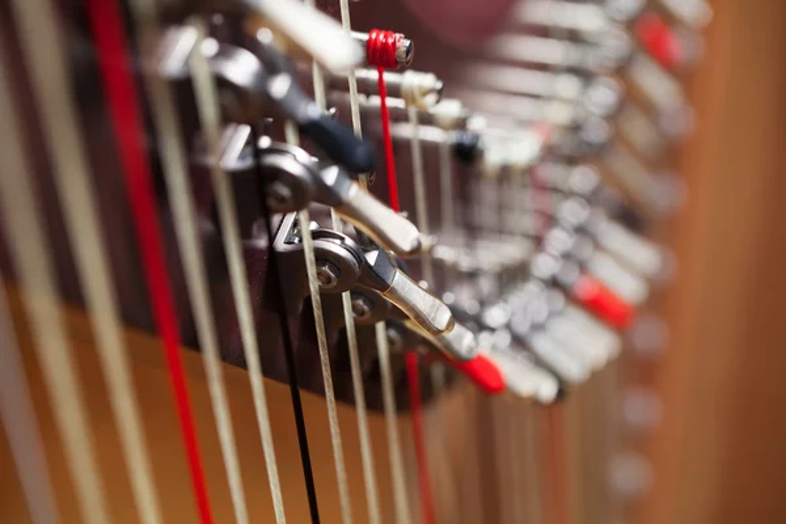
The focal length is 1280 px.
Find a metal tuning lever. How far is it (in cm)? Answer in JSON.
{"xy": [263, 92], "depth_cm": 20.5}
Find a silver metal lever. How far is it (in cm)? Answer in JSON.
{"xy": [341, 197], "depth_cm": 21.6}
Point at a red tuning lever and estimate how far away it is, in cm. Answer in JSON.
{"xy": [603, 301], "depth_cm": 36.0}
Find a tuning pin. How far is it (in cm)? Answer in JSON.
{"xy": [563, 51], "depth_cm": 36.3}
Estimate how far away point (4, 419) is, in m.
0.203
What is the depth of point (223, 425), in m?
0.232
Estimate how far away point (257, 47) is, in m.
0.210
